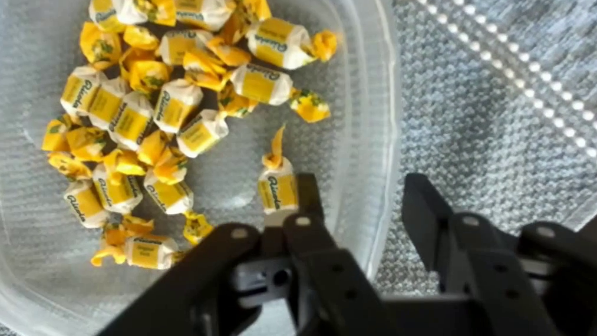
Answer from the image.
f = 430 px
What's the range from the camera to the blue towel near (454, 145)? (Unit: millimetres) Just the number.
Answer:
180
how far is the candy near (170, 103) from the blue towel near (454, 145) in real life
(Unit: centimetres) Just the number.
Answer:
12.1
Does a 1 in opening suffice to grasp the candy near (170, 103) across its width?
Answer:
yes
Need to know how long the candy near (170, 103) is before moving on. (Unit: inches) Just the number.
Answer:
0.9
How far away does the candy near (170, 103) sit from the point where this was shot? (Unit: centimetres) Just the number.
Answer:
18.4
